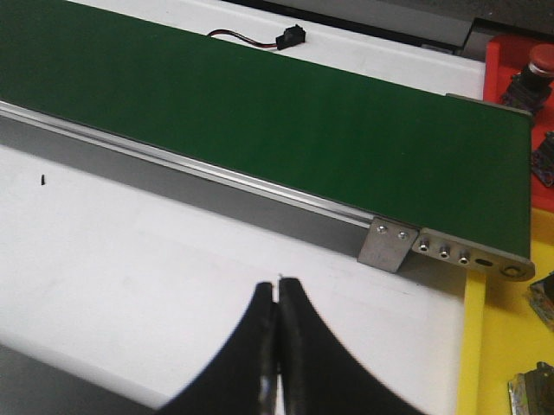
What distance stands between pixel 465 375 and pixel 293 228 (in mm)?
173

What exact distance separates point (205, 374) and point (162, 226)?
1.058 feet

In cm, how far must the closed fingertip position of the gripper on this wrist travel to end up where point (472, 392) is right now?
23.8

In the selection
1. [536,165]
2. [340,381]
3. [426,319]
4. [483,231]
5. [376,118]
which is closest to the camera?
[340,381]

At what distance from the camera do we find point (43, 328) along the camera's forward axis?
0.325 metres

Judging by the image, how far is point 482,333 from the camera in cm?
31.1

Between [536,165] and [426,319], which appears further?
[536,165]

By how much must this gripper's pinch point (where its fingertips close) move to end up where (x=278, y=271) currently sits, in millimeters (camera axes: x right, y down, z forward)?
(0, 31, 244)

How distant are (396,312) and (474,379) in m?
0.071

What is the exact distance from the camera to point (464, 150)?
0.353 meters

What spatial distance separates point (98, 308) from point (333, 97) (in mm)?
265

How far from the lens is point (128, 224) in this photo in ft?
1.250

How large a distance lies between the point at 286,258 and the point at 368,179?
0.098 m

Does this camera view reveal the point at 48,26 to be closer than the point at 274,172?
No

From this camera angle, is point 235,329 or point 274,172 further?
point 274,172

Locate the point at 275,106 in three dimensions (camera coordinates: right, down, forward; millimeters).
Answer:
(1, -80, 374)

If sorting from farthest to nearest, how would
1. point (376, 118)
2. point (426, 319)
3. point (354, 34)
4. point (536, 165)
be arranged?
point (354, 34) → point (536, 165) → point (376, 118) → point (426, 319)

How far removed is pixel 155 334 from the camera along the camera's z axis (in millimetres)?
326

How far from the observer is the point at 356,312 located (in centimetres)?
34.1

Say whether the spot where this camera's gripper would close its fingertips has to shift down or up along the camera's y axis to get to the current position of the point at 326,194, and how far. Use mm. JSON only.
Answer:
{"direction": "up", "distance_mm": 34}

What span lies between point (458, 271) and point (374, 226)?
103 millimetres

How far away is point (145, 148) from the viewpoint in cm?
34.5

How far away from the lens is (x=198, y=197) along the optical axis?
1.316ft

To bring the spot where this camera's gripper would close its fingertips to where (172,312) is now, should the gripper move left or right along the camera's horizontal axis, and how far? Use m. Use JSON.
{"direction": "left", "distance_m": 0.083}

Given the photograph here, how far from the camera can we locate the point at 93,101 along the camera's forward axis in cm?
37.0

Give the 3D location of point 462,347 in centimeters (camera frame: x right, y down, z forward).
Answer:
(13.4, 10.8, 30.7)

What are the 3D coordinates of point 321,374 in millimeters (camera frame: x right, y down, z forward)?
(8, 29, 70)
